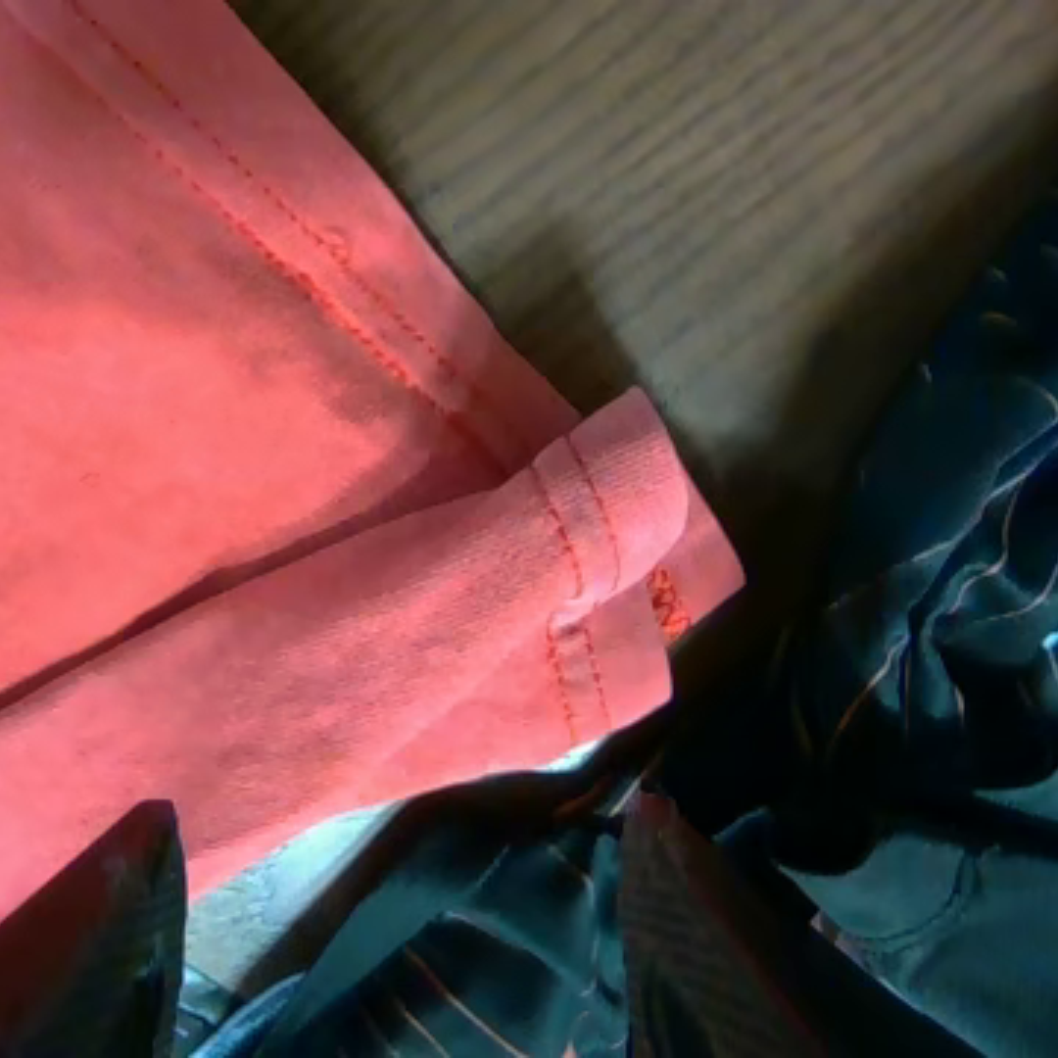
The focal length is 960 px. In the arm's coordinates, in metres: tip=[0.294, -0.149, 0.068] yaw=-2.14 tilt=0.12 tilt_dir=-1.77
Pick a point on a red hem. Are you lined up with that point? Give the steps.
Red hem: at (598, 545)
Spot straight below the gripper: (360, 627)
Offset right in the picture ≈ 0.034 m
Offset up in the picture ≈ 0.014 m
Picture right, in the arm's axes = (cos(yaw), sin(yaw)) = (cos(-2.14), sin(-2.14)) = (-0.539, -0.842)
Picture up, in the arm's axes = (-sin(yaw), cos(yaw)) = (0.842, -0.539)
Move = offset right · picture right + offset up · picture up = 0.034 · (-0.539, -0.842) + 0.014 · (0.842, -0.539) = (-0.007, -0.036) m
Target = tip + move = (0.294, -0.149) + (-0.007, -0.036) = (0.287, -0.185) m
Distance to move = √((-0.007)² + (-0.036)²) = 0.037 m
Lined up (within 0.02 m)? 0.037 ≥ 0.02, so no
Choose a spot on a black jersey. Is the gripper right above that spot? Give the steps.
Black jersey: at (1053, 589)
Spot straight below the gripper: (360, 627)
Offset right in the picture ≈ 0.101 m
Offset up in the picture ≈ 0.007 m
Picture right, in the arm's axes = (cos(yaw), sin(yaw)) = (cos(-2.14), sin(-2.14)) = (-0.539, -0.842)
Picture up, in the arm's axes = (-sin(yaw), cos(yaw)) = (0.842, -0.539)
Move = offset right · picture right + offset up · picture up = 0.101 · (-0.539, -0.842) + 0.007 · (0.842, -0.539) = (-0.049, -0.089) m
Target = tip + move = (0.294, -0.149) + (-0.049, -0.089) = (0.245, -0.238) m
Distance to move = √((-0.049)² + (-0.089)²) = 0.102 m
Lined up (within 0.02 m)? 0.102 ≥ 0.02, so no
